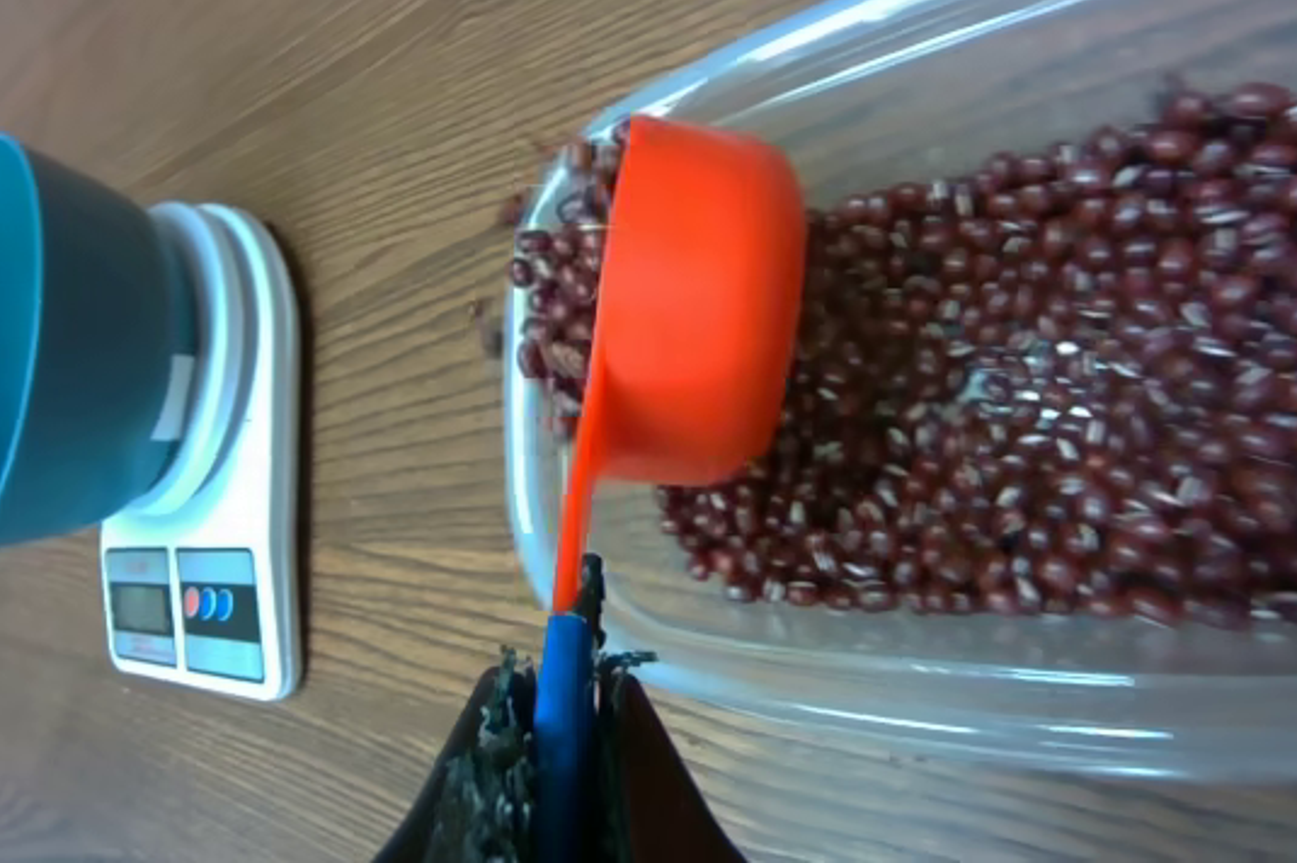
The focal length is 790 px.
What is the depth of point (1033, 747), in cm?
15.7
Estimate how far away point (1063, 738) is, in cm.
15.2
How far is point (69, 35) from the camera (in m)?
0.571
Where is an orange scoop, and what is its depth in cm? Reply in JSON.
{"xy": [706, 219], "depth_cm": 10.9}
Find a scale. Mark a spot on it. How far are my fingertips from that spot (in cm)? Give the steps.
Where the fingertips would meet: pixel (583, 712), depth ≈ 9.5 cm
Scale: pixel (200, 575), depth ≈ 34.2 cm
Ahead = object depth - fingertip depth = 34.2 - 9.5 = 24.7 cm
Right of the fingertips ≈ -16.8 cm
Down from the fingertips ≈ 3.2 cm
Total distance = sqrt(ahead^2 + right^2 + down^2) = sqrt(24.7^2 + (-16.8)^2 + 3.2^2) = 30.0 cm
